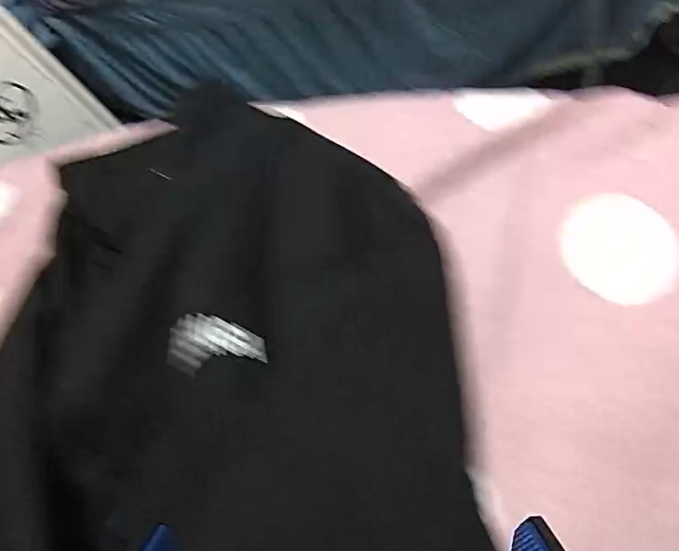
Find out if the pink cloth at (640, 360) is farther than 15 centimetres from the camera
yep
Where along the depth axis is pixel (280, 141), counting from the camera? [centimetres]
about 34.6 centimetres
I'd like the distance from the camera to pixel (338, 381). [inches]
about 9.9 inches
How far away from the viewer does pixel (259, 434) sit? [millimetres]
about 250 millimetres
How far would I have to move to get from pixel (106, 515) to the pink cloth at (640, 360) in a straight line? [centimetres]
about 32.2 centimetres
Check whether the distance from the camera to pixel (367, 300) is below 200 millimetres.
nope
